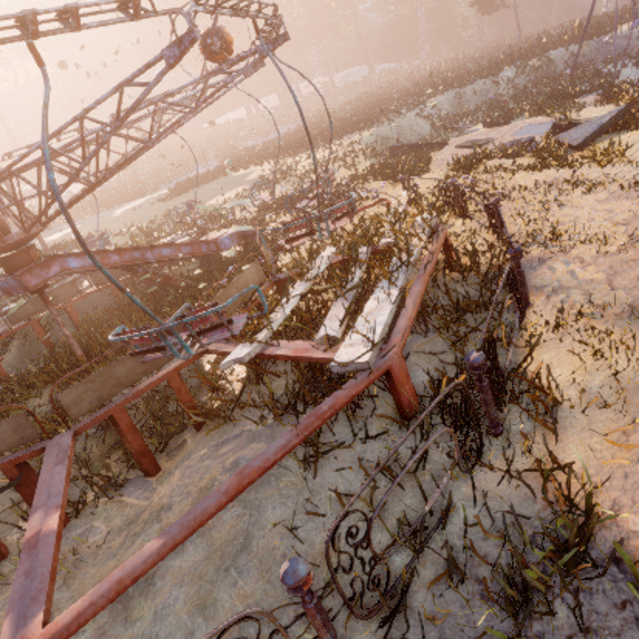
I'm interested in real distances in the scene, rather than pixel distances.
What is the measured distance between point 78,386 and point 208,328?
79.5 inches

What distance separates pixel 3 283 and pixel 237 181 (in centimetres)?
1710

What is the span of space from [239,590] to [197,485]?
129 centimetres

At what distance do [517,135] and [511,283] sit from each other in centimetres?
1214

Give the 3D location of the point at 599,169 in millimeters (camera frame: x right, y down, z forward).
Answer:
(5224, -2806, 8761)

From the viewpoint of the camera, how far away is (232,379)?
6620 mm

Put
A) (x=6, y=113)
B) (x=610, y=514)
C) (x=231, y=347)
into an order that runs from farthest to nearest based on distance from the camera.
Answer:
1. (x=6, y=113)
2. (x=231, y=347)
3. (x=610, y=514)

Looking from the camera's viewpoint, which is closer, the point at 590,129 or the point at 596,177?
the point at 596,177

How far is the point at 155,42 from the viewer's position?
183 feet

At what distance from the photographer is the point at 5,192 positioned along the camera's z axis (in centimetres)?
748

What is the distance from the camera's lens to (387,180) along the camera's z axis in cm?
1400

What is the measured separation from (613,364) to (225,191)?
825 inches

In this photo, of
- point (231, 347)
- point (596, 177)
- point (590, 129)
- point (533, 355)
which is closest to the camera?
point (533, 355)

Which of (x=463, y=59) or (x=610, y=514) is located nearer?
(x=610, y=514)

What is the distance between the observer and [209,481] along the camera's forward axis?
16.4 feet

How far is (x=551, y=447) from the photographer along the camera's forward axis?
12.2 ft

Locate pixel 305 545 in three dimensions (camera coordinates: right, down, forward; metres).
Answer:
(-0.10, 1.75, 4.03)

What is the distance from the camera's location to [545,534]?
10.1ft

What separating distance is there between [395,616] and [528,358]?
8.64 ft

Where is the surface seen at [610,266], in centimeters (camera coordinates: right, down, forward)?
(340, -62, 557)

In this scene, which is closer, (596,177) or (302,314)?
(302,314)

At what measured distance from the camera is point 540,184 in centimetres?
894

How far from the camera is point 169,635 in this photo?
3900 millimetres
